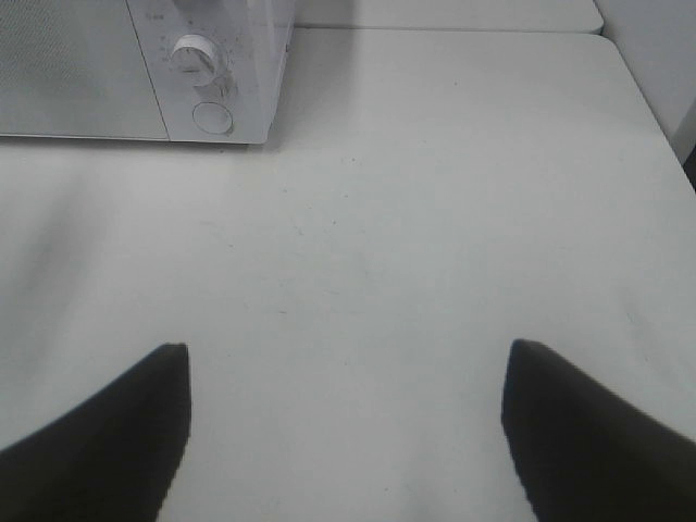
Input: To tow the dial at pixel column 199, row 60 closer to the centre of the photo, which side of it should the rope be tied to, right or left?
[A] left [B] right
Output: [B]
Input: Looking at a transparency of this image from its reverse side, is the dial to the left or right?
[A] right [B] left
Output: [A]
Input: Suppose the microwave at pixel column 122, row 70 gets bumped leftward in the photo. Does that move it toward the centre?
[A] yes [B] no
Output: [B]
